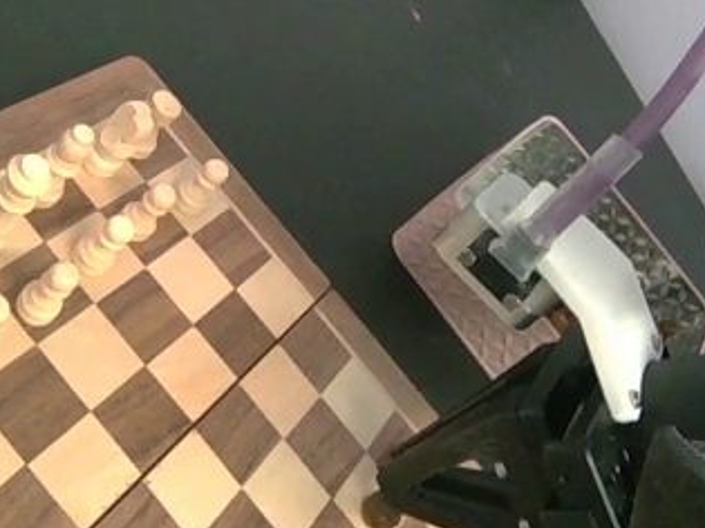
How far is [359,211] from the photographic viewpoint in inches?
19.50

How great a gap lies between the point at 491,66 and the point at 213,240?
1.294ft

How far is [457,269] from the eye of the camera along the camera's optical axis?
0.923 ft

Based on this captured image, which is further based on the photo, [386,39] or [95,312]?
[386,39]

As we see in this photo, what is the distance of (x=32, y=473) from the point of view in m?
0.275

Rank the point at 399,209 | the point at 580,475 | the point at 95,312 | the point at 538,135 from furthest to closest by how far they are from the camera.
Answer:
the point at 538,135, the point at 399,209, the point at 95,312, the point at 580,475

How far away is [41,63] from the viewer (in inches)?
15.35

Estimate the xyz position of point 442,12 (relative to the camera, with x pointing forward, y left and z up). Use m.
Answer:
(0.693, -0.070, 0.199)

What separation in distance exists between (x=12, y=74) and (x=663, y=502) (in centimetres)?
35.2

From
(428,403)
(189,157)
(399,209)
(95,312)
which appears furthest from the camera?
(399,209)

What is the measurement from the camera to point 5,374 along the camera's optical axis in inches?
11.18

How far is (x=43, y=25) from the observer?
0.403 meters

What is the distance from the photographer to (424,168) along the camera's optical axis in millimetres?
562

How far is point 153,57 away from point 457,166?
0.753 ft

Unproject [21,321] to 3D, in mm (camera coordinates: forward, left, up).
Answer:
(297, 115, -20)

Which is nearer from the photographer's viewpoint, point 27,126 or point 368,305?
point 27,126

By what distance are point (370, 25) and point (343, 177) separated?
0.160 meters

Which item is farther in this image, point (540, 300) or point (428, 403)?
point (428, 403)

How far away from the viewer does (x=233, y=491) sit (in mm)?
324

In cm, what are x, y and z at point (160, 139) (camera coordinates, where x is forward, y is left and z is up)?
(38.3, 8.6, 5.5)

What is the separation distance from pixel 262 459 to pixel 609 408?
13.0 centimetres

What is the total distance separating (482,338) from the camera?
49.4 centimetres

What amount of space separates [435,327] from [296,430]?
0.152m
